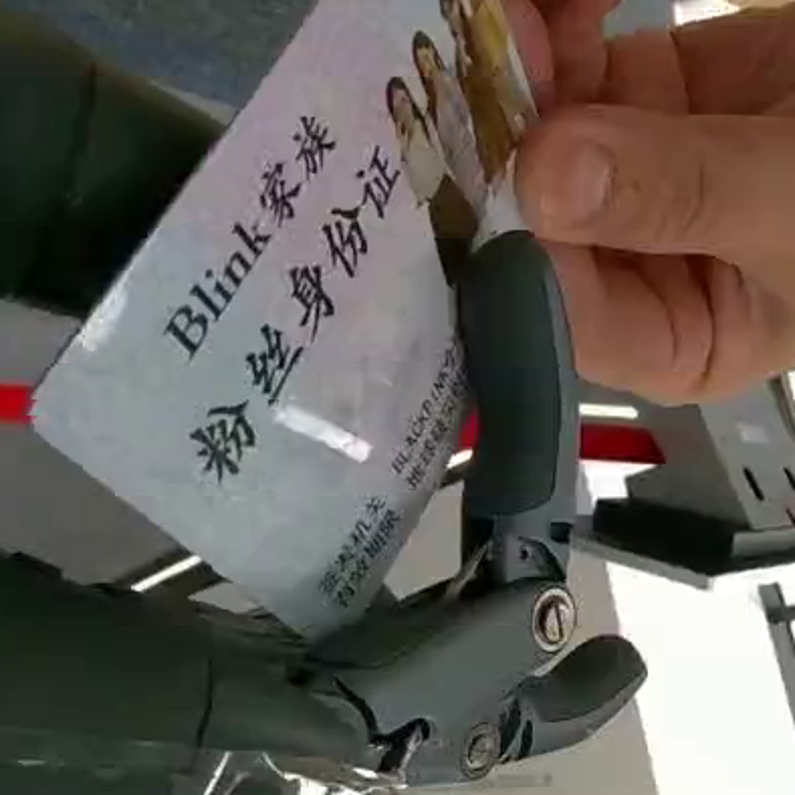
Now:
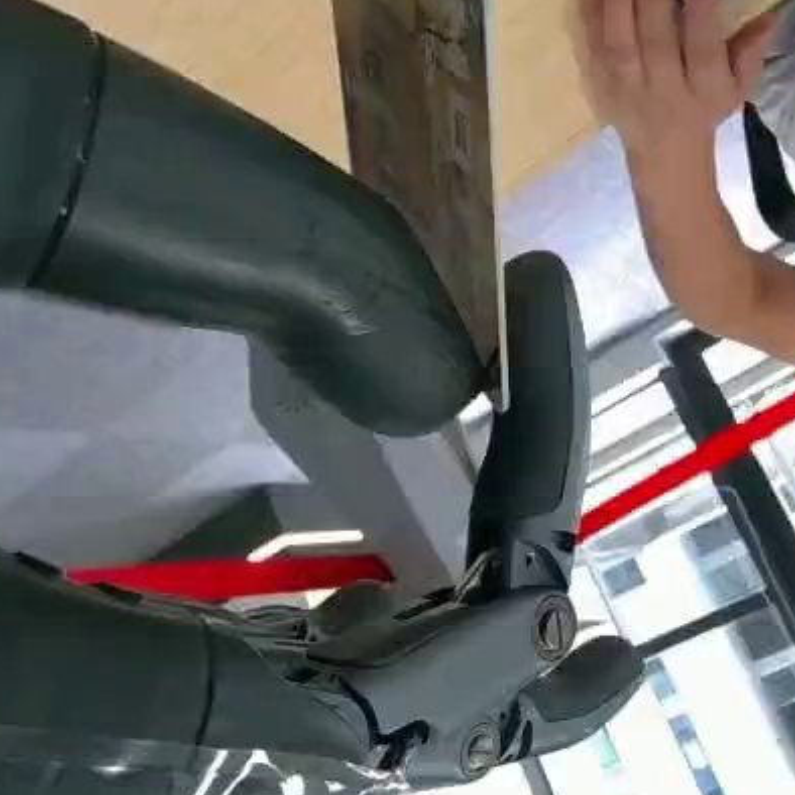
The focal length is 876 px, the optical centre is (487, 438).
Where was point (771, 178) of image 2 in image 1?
out of view
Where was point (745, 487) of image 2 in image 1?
out of view
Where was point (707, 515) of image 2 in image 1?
out of view
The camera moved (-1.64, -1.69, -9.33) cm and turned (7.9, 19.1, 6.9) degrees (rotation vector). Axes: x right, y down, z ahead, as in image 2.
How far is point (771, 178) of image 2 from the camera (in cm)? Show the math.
In image 1: out of view, so can't triangulate
Depth ≈ 119.7 cm
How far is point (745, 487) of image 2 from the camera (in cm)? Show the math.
In image 1: out of view, so can't triangulate
Depth ≈ 355.2 cm
